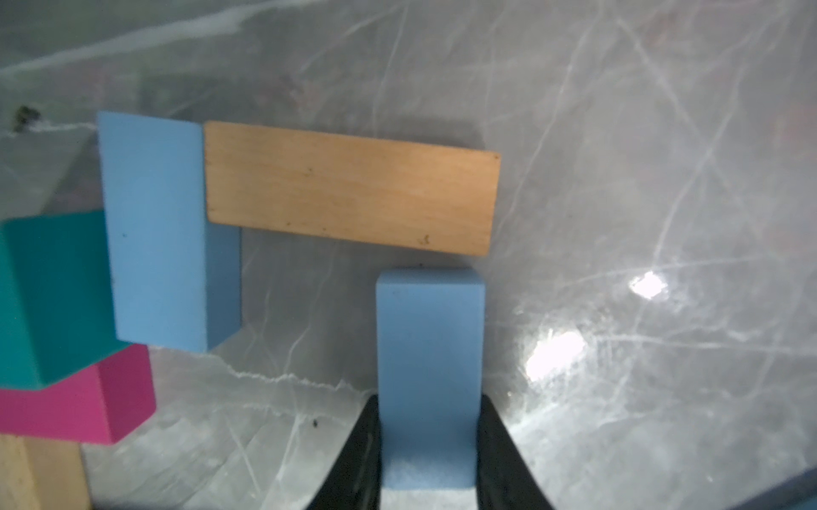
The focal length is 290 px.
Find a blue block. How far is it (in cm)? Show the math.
Position in the image: (174, 253)
Opposite edges: (162, 119), (184, 350)
Size in pixels = √((184 - 162)² + (350 - 119)²) = 232 px
Real size ≈ 6.0 cm
Distance from the camera = focal length × real size / size in pixels = 290 × 6.0 / 232 = 7.5 cm
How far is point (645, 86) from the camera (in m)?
0.077
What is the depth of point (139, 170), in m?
0.076
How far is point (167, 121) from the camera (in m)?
0.073
